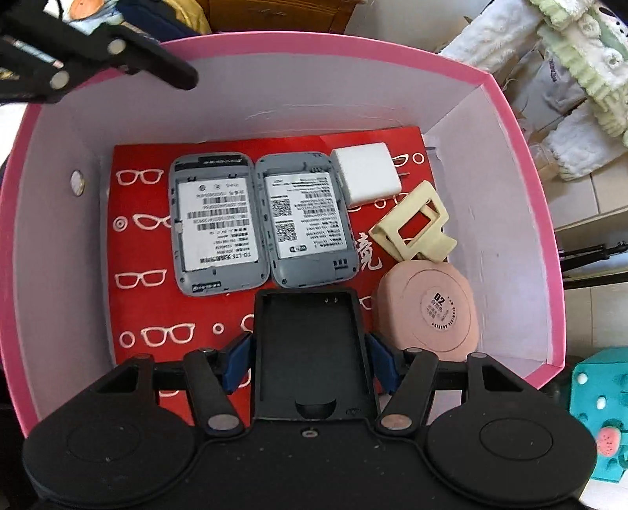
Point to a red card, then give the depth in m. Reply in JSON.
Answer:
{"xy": [149, 306], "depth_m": 0.159}

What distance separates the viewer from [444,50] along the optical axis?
466mm

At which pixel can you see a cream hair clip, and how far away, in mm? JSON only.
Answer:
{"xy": [416, 228], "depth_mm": 195}

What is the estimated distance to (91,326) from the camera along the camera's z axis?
5.74 inches

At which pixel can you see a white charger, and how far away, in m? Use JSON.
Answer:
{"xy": [367, 177], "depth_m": 0.196}

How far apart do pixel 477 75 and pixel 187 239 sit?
22.5cm

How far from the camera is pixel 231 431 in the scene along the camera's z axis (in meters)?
0.053

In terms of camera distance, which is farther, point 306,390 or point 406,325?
point 406,325

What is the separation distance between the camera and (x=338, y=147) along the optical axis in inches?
8.42

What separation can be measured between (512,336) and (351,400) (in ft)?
0.433

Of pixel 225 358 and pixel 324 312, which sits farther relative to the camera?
pixel 324 312

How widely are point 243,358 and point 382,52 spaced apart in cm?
17.7

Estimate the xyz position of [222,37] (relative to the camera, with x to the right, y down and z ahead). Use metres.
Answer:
(-0.044, -0.120, 0.108)

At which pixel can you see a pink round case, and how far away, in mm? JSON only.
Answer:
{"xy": [428, 310], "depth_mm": 176}

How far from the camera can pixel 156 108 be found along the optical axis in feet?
0.488

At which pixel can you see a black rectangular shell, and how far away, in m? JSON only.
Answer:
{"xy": [310, 345], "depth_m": 0.130}

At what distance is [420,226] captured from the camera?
19.6 centimetres

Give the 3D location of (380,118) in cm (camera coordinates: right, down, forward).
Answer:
(5.6, -12.1, 20.1)

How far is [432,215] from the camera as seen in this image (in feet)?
0.635

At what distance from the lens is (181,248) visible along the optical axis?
166mm

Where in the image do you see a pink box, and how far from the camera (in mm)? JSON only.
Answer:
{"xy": [314, 43], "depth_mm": 122}

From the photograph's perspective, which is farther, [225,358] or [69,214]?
[69,214]
